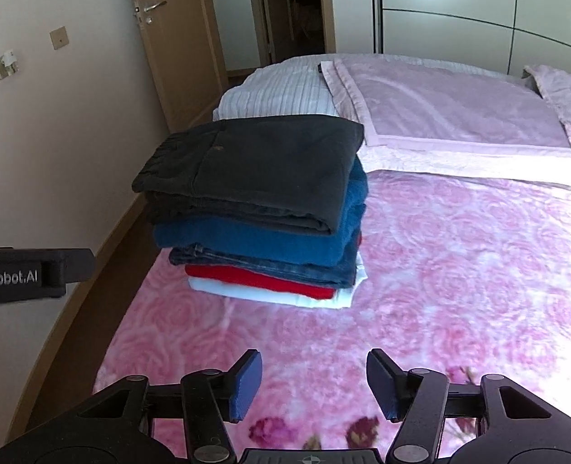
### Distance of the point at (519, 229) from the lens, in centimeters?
approximately 61.0 cm

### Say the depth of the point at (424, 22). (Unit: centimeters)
approximately 179.3 cm

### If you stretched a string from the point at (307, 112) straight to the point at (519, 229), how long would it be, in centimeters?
approximately 59.3 cm

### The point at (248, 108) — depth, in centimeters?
approximately 87.3 cm

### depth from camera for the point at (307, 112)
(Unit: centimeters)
approximately 85.1 cm

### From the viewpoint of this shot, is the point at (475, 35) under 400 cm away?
yes

